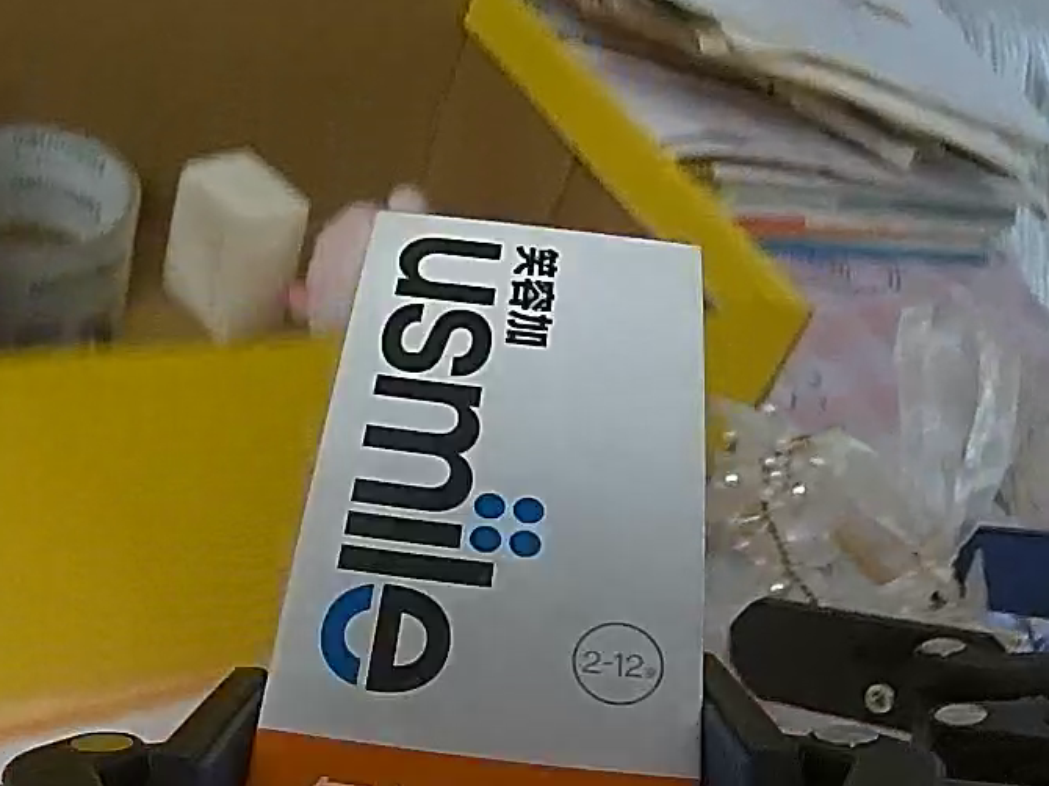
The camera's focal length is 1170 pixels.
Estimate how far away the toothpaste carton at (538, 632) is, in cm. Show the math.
Actual size ~ 4.9 cm
Edges: (283, 607), (704, 649)
Size in pixels = sqrt((704 - 283)**2 + (649 - 607)**2) = 423 px
Distance from the camera = focal length * actual size / size in pixels = 1170 * 4.9 / 423 = 13.6 cm
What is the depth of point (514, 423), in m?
0.15
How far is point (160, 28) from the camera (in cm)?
39.2
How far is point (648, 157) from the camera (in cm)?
36.1
